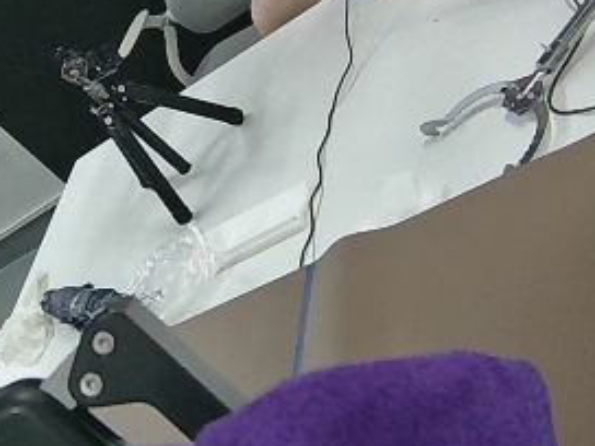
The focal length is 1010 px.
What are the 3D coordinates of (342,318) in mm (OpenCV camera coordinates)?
(37, 79, 871)

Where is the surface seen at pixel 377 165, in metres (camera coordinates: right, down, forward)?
(0.091, -0.067, 1.175)

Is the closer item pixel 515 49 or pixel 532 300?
pixel 532 300

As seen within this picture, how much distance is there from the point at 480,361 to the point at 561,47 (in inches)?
35.34

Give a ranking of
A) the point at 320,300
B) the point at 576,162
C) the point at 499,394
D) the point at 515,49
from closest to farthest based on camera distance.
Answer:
the point at 499,394, the point at 576,162, the point at 320,300, the point at 515,49

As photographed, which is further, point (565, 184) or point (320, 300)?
point (320, 300)

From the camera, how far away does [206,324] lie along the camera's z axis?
1.01 metres

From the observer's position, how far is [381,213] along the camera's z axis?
3.646 feet

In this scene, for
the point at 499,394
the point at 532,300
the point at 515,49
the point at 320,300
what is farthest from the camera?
the point at 515,49

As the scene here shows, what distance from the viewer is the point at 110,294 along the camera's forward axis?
1.37m

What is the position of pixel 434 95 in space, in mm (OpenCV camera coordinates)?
(156, -148, 1180)

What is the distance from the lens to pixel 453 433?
191mm

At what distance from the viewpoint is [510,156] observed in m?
1.02

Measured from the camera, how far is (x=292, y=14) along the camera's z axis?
5.337ft

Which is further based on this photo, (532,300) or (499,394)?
(532,300)

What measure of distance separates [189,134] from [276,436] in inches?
55.64

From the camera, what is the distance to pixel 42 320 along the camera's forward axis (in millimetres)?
1514

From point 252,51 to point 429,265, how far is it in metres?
0.85

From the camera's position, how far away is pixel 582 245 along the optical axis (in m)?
0.74

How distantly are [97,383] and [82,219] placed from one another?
1.45m

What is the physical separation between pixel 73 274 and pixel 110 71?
0.35 m

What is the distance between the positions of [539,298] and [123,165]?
1077 mm

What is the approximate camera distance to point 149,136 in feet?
4.75
